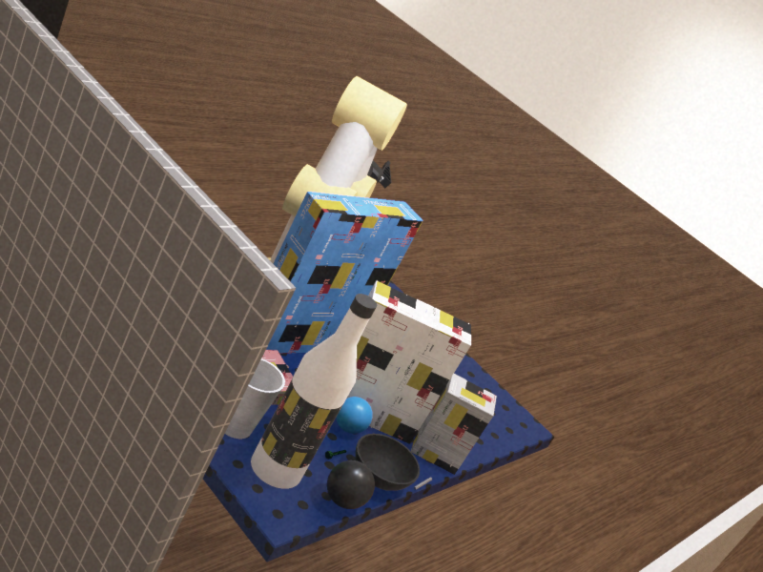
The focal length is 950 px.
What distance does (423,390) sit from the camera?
146.5 centimetres

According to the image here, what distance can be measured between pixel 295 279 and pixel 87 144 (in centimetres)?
52.3

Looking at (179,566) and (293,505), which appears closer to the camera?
(293,505)

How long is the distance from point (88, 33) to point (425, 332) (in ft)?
10.61

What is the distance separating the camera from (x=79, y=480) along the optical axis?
105.4 cm

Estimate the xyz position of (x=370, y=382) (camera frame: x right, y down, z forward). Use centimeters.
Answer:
(-1.7, 15.0, 146.7)

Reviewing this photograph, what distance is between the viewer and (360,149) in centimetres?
160.2

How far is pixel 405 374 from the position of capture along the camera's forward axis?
4.772ft

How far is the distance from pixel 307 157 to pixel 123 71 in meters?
0.84

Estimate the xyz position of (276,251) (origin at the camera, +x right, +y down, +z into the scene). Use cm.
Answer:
(-18.6, -6.1, 167.0)

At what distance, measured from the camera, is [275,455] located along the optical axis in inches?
50.11

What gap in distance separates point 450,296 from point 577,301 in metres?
0.77

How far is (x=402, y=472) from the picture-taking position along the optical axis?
4.677 feet

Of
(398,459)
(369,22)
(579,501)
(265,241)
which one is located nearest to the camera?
(398,459)

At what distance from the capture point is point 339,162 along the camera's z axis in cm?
159.7

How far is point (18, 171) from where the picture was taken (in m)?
1.08

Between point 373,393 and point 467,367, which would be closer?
point 373,393
